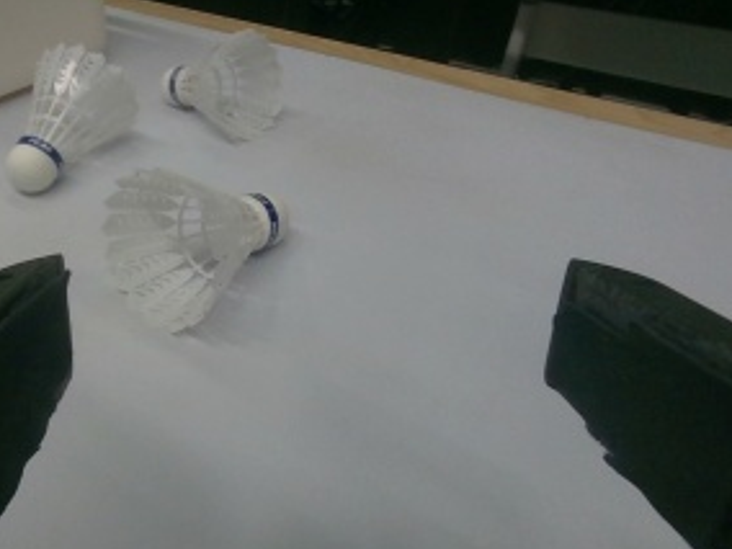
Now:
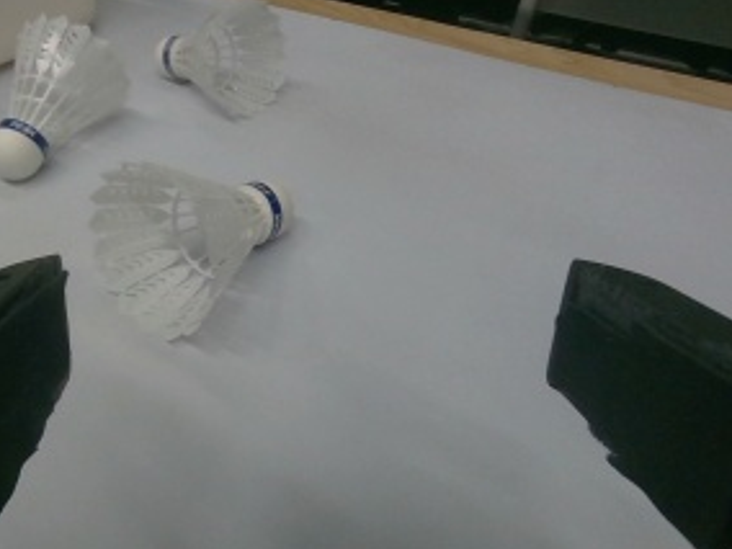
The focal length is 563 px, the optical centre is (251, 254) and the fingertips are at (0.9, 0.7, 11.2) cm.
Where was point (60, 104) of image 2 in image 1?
[74, 124]
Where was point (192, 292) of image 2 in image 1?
[194, 291]
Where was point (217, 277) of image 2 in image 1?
[218, 278]
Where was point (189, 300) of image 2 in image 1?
[192, 298]
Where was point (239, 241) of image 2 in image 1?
[239, 246]
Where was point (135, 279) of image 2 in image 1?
[143, 279]
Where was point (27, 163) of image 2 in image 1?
[42, 177]
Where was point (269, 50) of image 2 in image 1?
[267, 80]
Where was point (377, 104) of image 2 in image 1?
[368, 131]
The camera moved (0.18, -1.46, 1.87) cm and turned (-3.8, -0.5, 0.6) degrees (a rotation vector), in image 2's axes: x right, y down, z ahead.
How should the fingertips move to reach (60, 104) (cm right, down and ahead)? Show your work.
Same point in image 1: (74, 124)
Lens distortion: small
Without the rotation = (74, 124) rotated by (3.8, 0.5, -0.6) degrees = (75, 86)
Parallax in y = 86 - 104 = -18 px
Pixels from centre = 86 - 254 = -168 px
Depth = (focal length * move down - pixels from centre * move ahead) / parallax = (563 * (-1.46) - (-168) * 1.87) / (-18) = (-821.98 - (-314.16)) / (-18) = -507.82 / (-18) = 28.2 cm
Right of the camera = (x - centre x) * depth / focal length = (60 - 251) * 28.2 / 563 = -9.6 cm
Down from the camera = (y - centre y) * depth / focal length = (104 - 254) * 28.2 / 563 = -7.5 cm
From the fingertips = (right, down, depth) - fingertips = (-9.6, -7.5, 28.2) - (0.9, 0.7, 11.2) = (-10.5, -8.2, 17.0) cm
Is that point where the fingertips would close? no
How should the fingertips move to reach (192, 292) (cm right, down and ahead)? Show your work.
Same point in image 1: (194, 291)
Lens distortion: small
Without the rotation = (194, 291) rotated by (3.8, 0.5, -0.6) degrees = (199, 254)
Parallax in y = 254 - 292 = -38 px
Pixels from centre = 254 - 254 = 0 px
Depth = (focal length * move down - pixels from centre * move ahead) / parallax = (563 * (-1.46) - 0 * 1.87) / (-38) = (-821.98 - 0) / (-38) = -821.98 / (-38) = 21.6 cm
Right of the camera = (x - centre x) * depth / focal length = (192 - 251) * 21.6 / 563 = -2.3 cm
Down from the camera = (y - centre y) * depth / focal length = (292 - 254) * 21.6 / 563 = 1.5 cm
From the fingertips = (right, down, depth) - fingertips = (-2.3, 1.5, 21.6) - (0.9, 0.7, 11.2) = (-3.2, 0.8, 10.4) cm
Is that point where the fingertips would close? no
